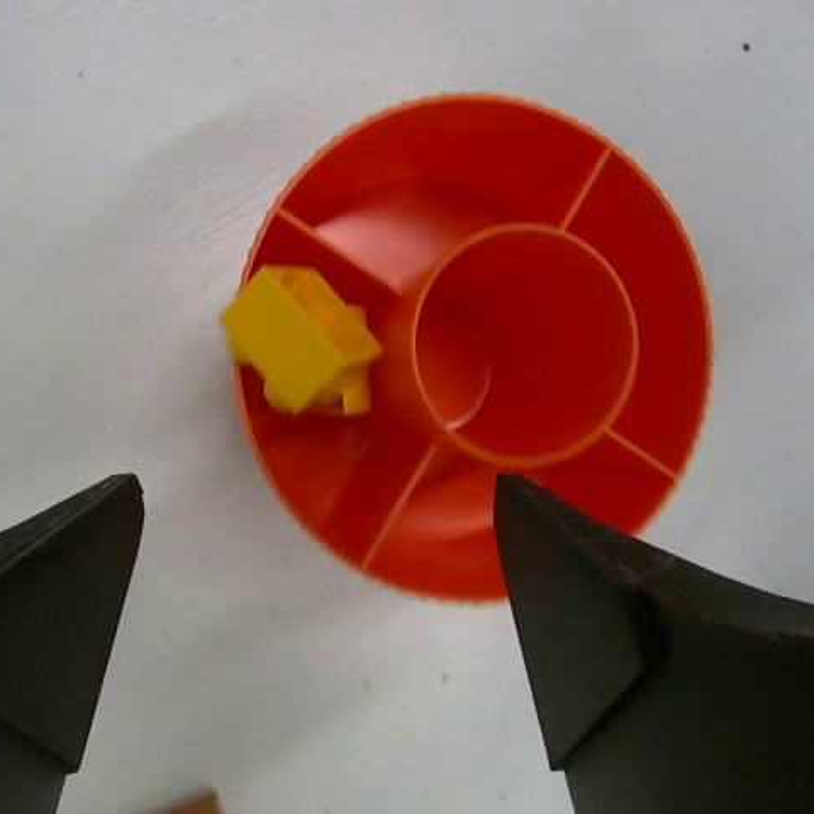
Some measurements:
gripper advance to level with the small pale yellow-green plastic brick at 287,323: 3.7 cm.
